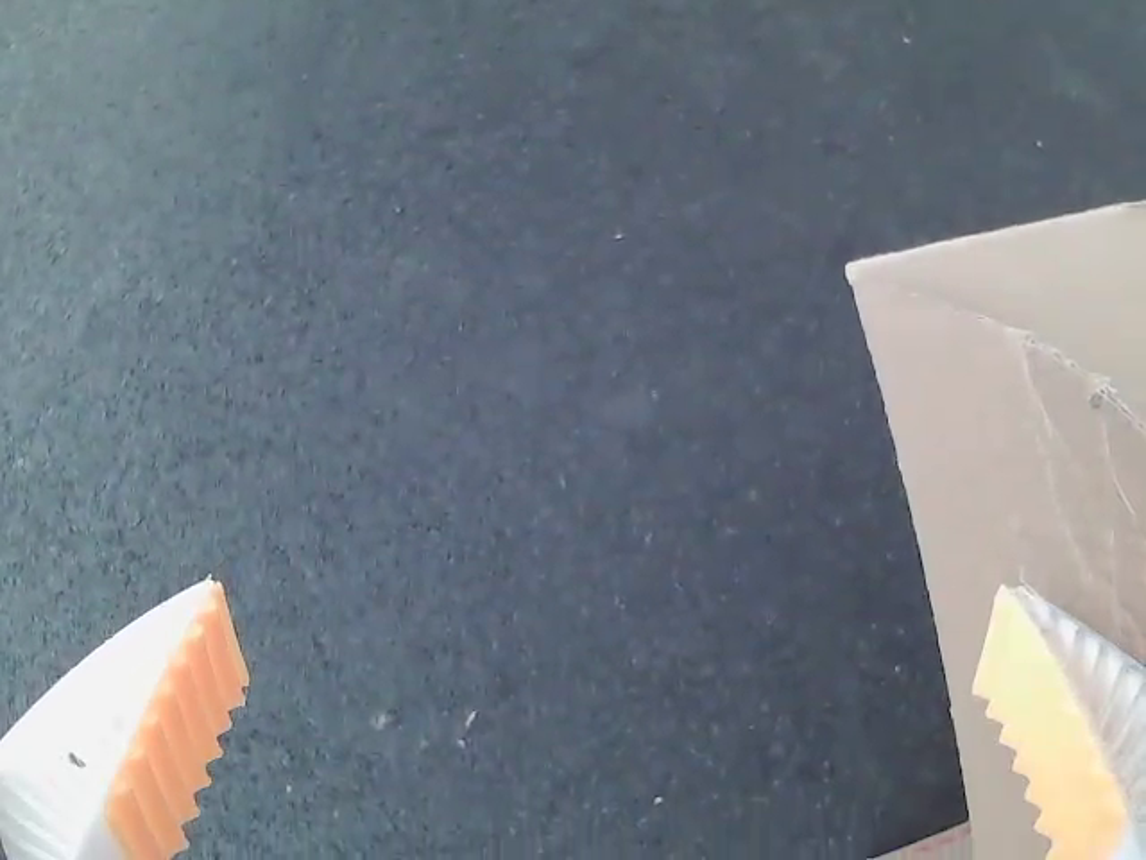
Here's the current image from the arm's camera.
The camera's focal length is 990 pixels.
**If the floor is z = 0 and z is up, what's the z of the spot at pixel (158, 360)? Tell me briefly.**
It's 0.0 inches up.

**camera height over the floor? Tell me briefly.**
The camera is at 10.7 inches.

